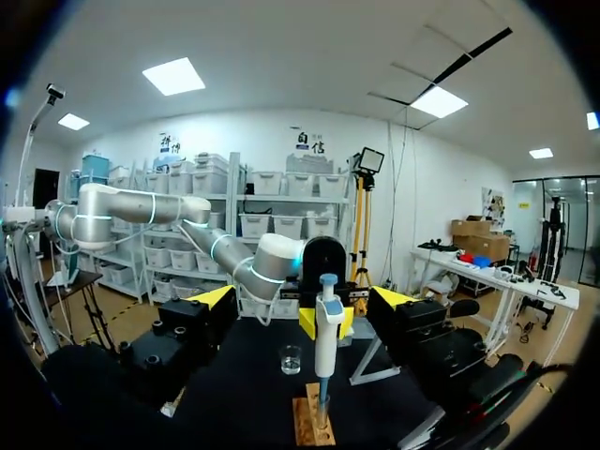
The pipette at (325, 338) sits 0.18 m from the camera.
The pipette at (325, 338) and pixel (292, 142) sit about 2.48 m from each other.
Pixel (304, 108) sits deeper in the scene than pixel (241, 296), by 0.46 m.
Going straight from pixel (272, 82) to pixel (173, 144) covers 1.62 m.
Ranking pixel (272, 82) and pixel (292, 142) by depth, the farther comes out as pixel (292, 142).
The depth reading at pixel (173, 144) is 2.21 m.
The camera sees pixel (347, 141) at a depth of 2.47 m.
